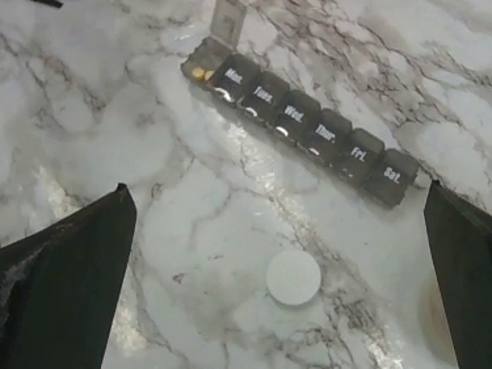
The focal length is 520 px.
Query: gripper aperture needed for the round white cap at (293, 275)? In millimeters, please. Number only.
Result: 37
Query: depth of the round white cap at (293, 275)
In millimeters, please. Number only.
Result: 359
